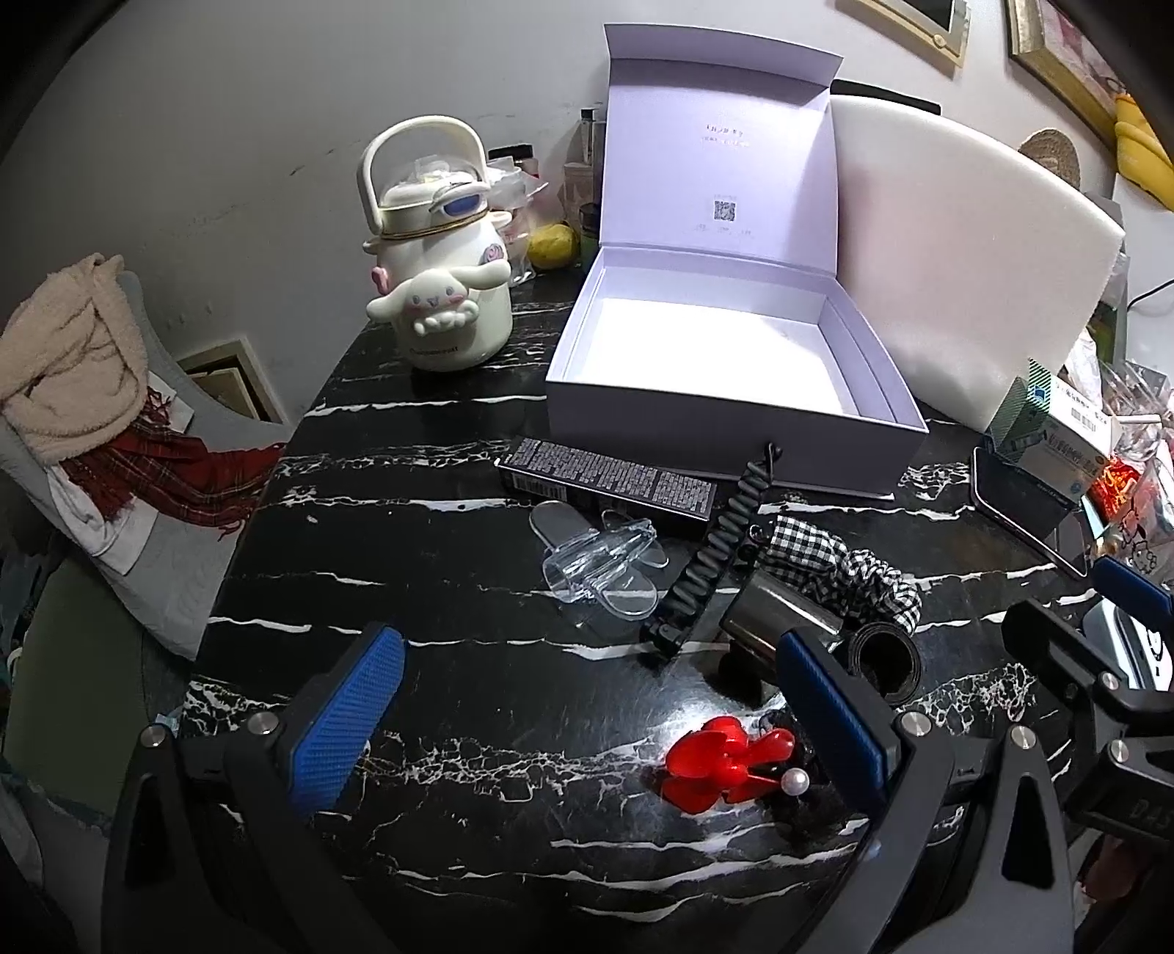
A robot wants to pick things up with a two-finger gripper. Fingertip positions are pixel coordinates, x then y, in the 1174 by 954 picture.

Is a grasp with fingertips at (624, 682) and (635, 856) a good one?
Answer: No

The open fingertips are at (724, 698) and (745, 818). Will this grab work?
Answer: Yes

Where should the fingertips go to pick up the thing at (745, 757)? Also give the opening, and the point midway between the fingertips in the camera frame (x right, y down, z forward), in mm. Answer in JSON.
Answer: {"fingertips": [[729, 696], [743, 823]], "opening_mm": 56, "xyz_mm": [61, 106, 152]}

